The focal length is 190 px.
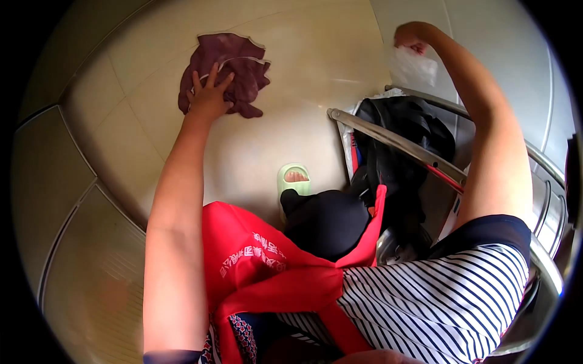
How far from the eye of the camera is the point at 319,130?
570 millimetres

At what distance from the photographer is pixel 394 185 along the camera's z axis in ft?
1.494

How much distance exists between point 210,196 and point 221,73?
37.8 centimetres

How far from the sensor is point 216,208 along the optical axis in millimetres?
350

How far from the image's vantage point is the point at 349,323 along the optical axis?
0.134 m

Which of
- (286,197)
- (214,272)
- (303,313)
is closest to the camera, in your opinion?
(303,313)

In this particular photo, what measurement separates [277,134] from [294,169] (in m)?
0.120

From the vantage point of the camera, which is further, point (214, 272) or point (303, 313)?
point (214, 272)

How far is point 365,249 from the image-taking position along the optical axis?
23.7 cm

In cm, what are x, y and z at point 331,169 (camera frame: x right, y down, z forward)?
(12.8, -4.2, 67.2)

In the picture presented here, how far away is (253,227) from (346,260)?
0.230 metres

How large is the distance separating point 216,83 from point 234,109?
8.2 cm

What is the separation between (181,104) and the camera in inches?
14.72

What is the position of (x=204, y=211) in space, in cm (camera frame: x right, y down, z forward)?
(-18.5, 6.0, 34.3)

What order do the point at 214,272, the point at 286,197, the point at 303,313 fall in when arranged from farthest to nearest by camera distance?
the point at 286,197, the point at 214,272, the point at 303,313

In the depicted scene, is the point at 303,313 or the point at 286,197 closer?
the point at 303,313

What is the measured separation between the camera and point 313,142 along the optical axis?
58.8cm

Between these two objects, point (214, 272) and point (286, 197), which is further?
point (286, 197)

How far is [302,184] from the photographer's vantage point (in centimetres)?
59.0

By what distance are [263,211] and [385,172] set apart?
0.435 meters

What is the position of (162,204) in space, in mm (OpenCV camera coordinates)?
(-176, 30, 199)

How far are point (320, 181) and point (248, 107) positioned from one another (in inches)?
14.50

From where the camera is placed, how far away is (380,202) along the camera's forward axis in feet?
0.872
